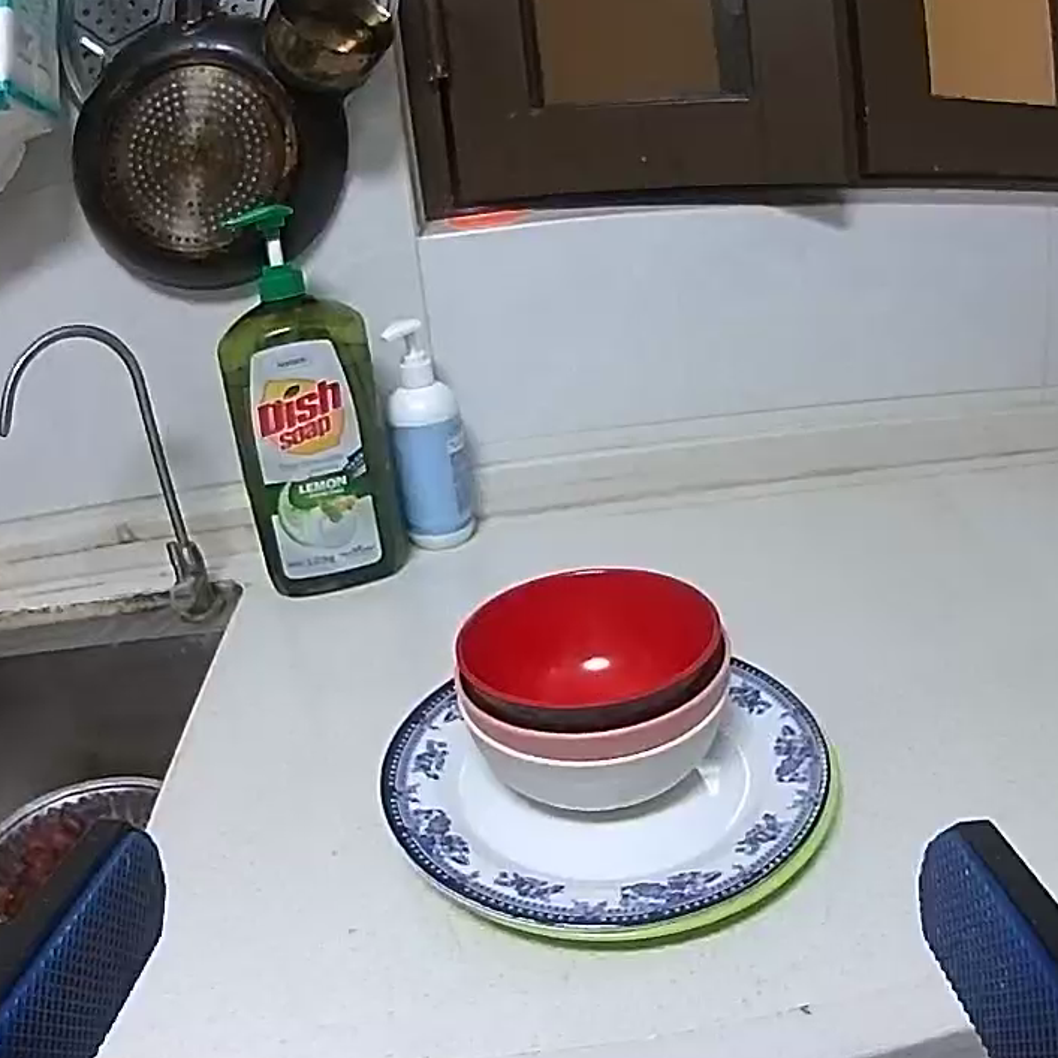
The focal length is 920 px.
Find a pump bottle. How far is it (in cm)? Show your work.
Location: (431, 439)
Edge pixels: (412, 318), (444, 548)
Span in the image = √((444 - 412)² + (548 - 318)²) = 232 px
True span ≈ 18.0 cm
Depth = focal length · true span / span in the image = 920 · 18.0 / 232 = 71.4 cm
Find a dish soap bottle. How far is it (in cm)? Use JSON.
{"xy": [312, 430], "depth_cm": 62.0}
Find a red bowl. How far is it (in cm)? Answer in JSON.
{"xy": [591, 632], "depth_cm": 45.1}
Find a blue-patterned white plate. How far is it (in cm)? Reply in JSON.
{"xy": [536, 867], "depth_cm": 38.2}
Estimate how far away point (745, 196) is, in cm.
69.3
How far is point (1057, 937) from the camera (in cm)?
7.8
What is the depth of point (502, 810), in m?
0.415
